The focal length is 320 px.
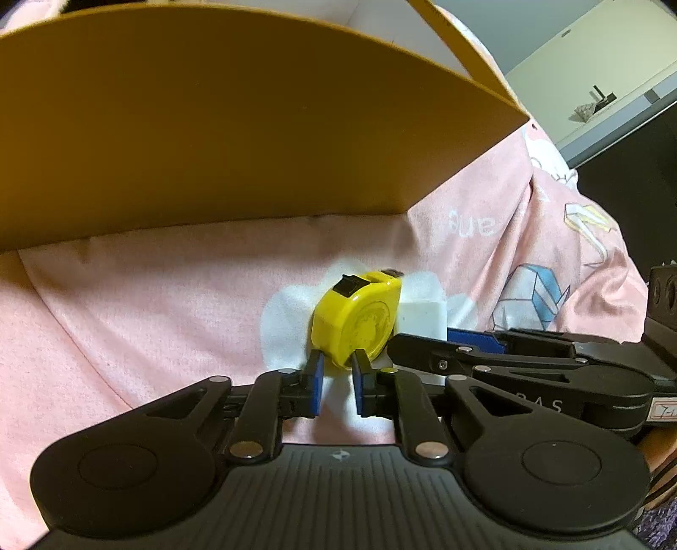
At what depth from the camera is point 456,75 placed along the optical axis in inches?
3.64

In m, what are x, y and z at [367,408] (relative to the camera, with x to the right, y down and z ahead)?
(0.009, 0.042, 0.099)

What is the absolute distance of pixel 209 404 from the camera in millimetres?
76

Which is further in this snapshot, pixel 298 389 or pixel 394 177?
pixel 394 177

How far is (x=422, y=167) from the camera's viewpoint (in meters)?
0.161

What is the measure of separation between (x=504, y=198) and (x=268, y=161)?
208 millimetres

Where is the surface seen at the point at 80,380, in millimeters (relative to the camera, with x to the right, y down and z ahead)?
(-112, 42, 96)

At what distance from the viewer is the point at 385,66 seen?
0.085m

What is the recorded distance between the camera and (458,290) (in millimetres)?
225

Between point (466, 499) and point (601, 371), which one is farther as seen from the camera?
point (601, 371)

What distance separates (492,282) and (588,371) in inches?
4.98

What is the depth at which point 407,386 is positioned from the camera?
0.093 meters

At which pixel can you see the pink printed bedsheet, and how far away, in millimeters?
(149, 303), 132 millimeters

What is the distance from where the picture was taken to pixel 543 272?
202mm

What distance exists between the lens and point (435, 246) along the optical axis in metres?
0.221

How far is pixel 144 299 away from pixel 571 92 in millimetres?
2502

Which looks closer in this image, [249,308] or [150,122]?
[150,122]

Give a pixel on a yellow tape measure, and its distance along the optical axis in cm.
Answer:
[359,319], 14.8 cm

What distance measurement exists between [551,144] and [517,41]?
223.5cm

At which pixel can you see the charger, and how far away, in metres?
(423, 319), 0.189 metres
